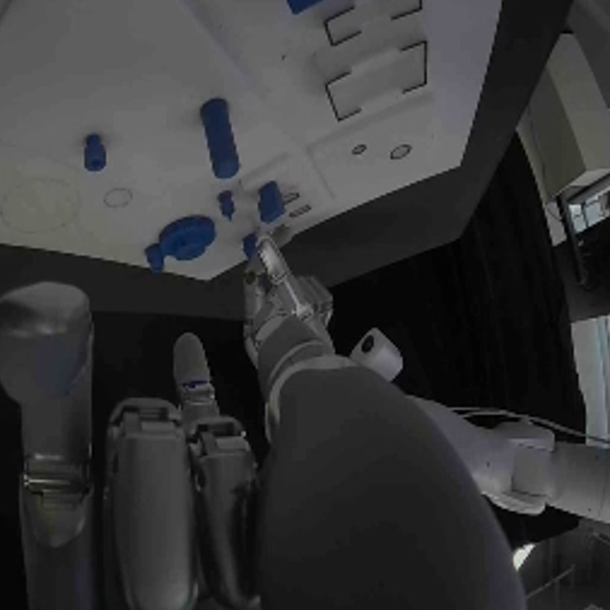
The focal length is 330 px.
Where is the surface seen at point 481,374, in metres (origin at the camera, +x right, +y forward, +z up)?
(0.820, 1.379, -0.224)

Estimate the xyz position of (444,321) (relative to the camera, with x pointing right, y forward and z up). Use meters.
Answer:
(0.653, 1.458, -0.043)

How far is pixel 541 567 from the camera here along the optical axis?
72.31 inches

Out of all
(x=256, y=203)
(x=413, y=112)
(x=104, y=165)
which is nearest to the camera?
(x=104, y=165)

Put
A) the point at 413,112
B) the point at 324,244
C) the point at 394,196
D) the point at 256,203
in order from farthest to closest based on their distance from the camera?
the point at 324,244 → the point at 394,196 → the point at 256,203 → the point at 413,112

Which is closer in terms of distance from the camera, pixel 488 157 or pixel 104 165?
pixel 104 165

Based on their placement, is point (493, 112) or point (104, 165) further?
point (493, 112)

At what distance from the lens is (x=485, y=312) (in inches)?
54.51

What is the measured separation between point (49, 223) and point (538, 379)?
5.490 feet

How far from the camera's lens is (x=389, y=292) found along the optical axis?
1.347m

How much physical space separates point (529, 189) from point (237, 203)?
5.042ft

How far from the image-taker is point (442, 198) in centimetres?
48.1

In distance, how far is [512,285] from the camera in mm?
1343

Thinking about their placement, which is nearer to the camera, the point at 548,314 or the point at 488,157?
the point at 488,157

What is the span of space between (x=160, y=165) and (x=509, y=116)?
1.098 feet

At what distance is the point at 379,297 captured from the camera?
4.286 ft

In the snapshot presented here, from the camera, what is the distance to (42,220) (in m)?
0.208

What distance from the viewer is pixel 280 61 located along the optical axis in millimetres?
186

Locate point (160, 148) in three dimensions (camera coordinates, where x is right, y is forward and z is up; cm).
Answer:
(-9.1, 19.5, 8.6)

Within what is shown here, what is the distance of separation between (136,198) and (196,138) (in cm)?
8.5

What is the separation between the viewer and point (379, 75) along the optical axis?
0.636 ft

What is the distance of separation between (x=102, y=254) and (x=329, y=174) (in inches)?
9.45

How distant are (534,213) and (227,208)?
1.542 metres
